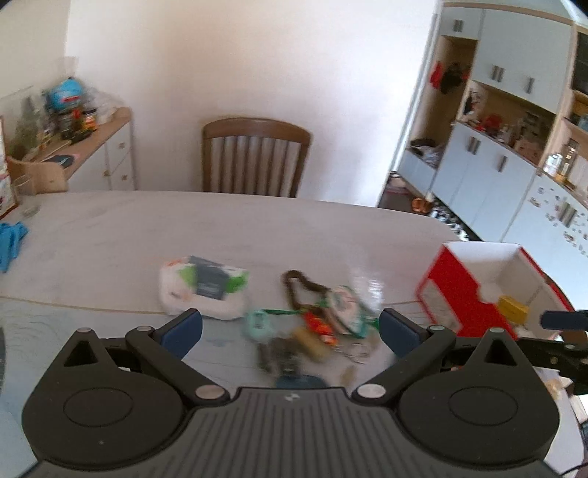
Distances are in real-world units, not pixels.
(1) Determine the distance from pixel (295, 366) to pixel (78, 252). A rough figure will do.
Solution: 0.39 m
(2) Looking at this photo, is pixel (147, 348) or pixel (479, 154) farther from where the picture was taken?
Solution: Pixel (479, 154)
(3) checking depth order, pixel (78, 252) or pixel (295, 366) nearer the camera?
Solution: Pixel (295, 366)
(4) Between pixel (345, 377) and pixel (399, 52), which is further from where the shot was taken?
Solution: Pixel (399, 52)
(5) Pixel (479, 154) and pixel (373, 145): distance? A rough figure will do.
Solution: 1.41 m
